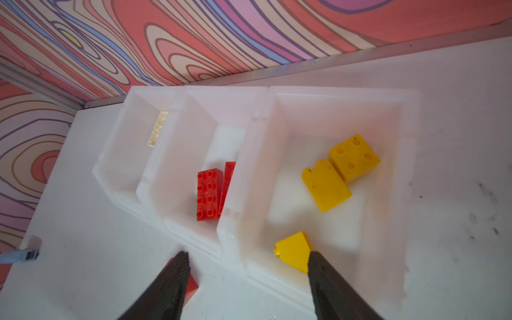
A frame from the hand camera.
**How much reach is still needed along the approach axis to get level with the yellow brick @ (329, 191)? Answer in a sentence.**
The remaining forward travel before the fingers are even with the yellow brick @ (329, 191) is 8.3 cm.

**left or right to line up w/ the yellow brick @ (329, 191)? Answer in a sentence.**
To reach the yellow brick @ (329, 191), the hand has to go right.

